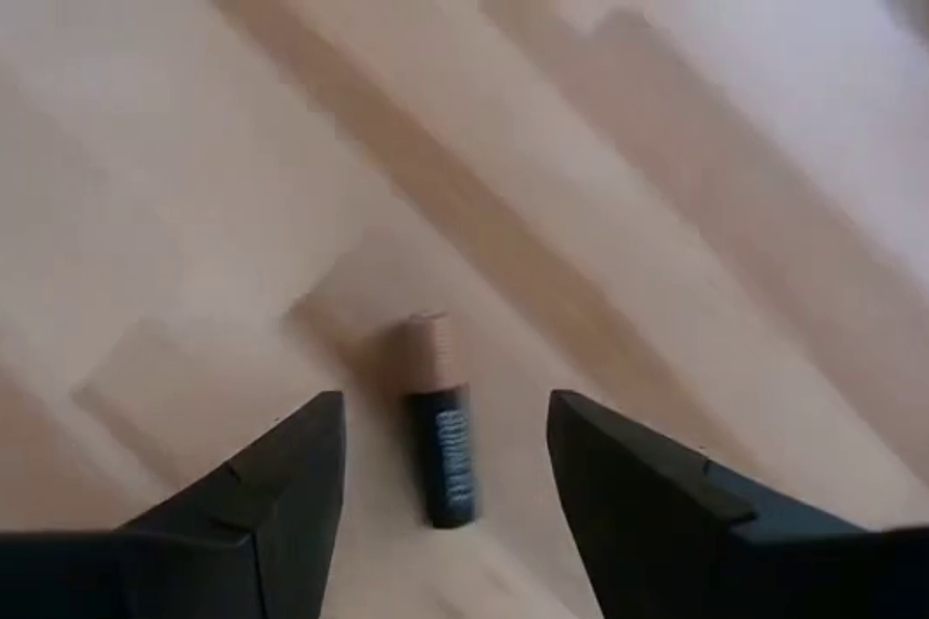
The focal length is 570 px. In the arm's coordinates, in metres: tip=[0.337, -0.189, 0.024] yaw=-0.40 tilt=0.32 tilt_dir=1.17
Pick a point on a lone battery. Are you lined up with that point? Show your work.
Lone battery: pixel (440, 446)
Going straight down, the gripper lands at: (444, 390)
Offset right in the image: about -0.001 m
Offset up in the image: about -0.013 m
Image right, in the arm's axes = (cos(yaw), sin(yaw)) = (cos(-0.40), sin(-0.40)) = (0.921, -0.389)
Image up, in the arm's axes = (-sin(yaw), cos(yaw)) = (0.389, 0.921)
Move = offset right * image right + offset up * image up = -0.001 * (0.921, -0.389) + (-0.013) * (0.389, 0.921) = (-0.006, -0.012) m
Target = tip + move = (0.337, -0.189) + (-0.006, -0.012) = (0.331, -0.201) m
Length of the move = sqrt((-0.006)^2 + (-0.012)^2) = 0.013 m
Lined up (within 0.02 m)? 0.013 < 0.02, so yes
